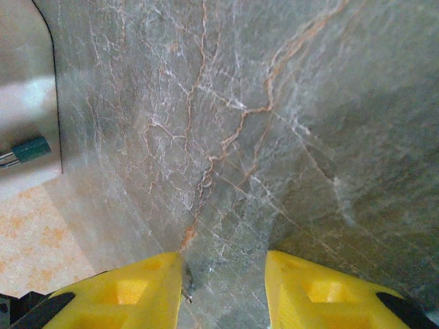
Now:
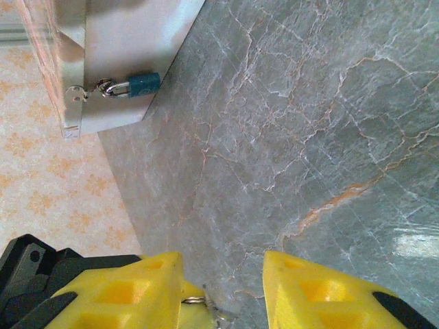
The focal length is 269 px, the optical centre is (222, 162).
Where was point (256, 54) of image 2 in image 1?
[98, 119]
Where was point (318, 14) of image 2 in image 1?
[114, 87]
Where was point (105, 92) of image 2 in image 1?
out of view
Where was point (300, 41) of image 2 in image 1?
[114, 109]
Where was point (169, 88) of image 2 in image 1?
[66, 146]
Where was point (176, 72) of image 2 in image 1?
[64, 131]
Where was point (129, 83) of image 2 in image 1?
[13, 153]
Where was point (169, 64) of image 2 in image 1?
[55, 125]
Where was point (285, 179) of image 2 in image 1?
[153, 225]
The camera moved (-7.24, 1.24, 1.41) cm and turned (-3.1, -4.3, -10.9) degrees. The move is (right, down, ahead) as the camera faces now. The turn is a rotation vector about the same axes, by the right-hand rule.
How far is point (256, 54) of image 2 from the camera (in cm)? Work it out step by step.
In image 1: (98, 119)
Lens distortion: small
Corrected for the turn = (98, 119) rotated by (3.1, 4.3, 10.9) degrees = (132, 85)
Disparity in x = 132 - 256 = -124 px
Pixels from centre = 132 - 222 = -90 px
Depth = (focal length * move right - pixels from centre * move ahead) / disparity = (269 * (-7.24) - (-90) * 1.41) / (-124) = (-1947.56 - (-126.9)) / (-124) = -1820.66 / (-124) = 14.7 cm
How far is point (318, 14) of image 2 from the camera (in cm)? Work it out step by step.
In image 1: (114, 87)
Lens distortion: small
Corrected for the turn = (114, 87) rotated by (3.1, 4.3, 10.9) degrees = (152, 56)
Disparity in x = 152 - 318 = -166 px
Pixels from centre = 152 - 222 = -70 px
Depth = (focal length * move right - pixels from centre * move ahead) / disparity = (269 * (-7.24) - (-70) * 1.41) / (-166) = (-1947.56 - (-98.7)) / (-166) = -1848.86 / (-166) = 11.1 cm
